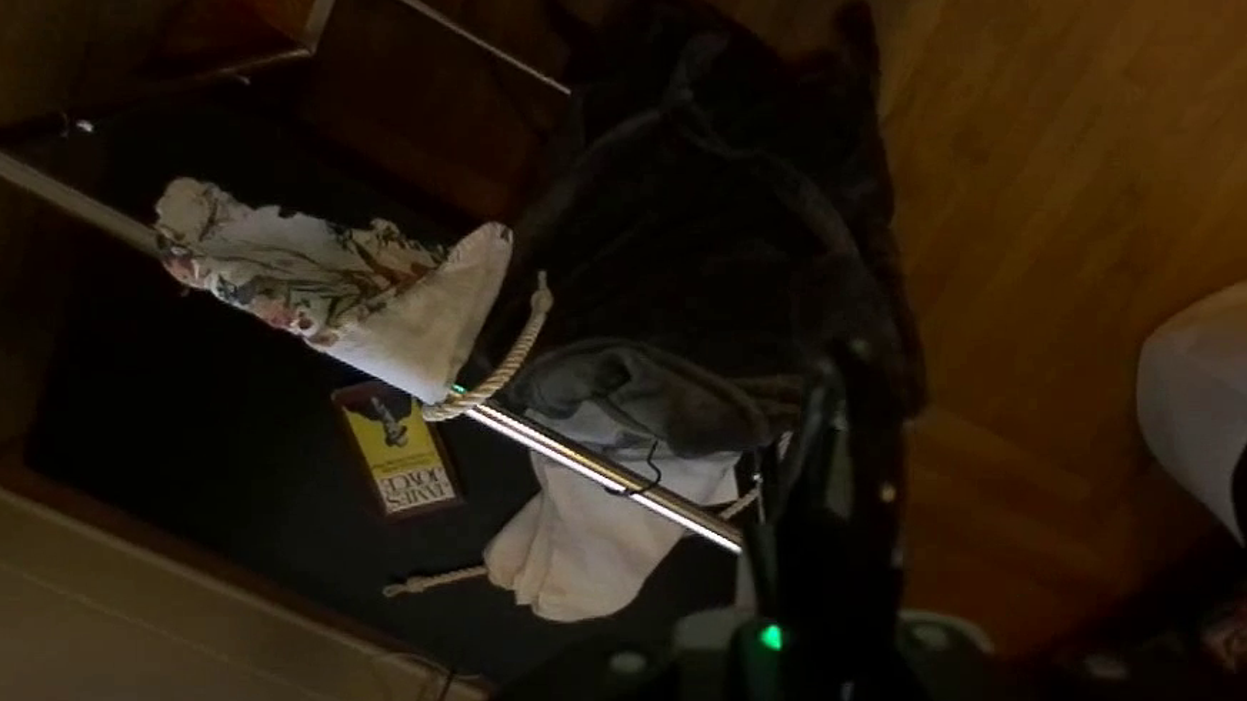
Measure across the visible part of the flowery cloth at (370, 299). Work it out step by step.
Real size ≈ 25.7 cm
Opposite edges: (168, 270), (486, 316)
Apparent size = √((486 − 168)² + (316 − 270)²) = 321 px
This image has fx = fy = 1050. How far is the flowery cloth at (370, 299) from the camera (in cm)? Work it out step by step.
Depth = focal length × real size / apparent size = 1050 × 25.7 / 321 = 84.1 cm
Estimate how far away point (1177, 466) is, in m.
1.621
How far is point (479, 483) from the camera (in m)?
1.319
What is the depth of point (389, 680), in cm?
194.4
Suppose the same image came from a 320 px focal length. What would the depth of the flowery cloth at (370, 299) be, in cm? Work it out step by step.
Depth = focal length × real size / apparent size = 320 × 25.7 / 321 = 25.6 cm
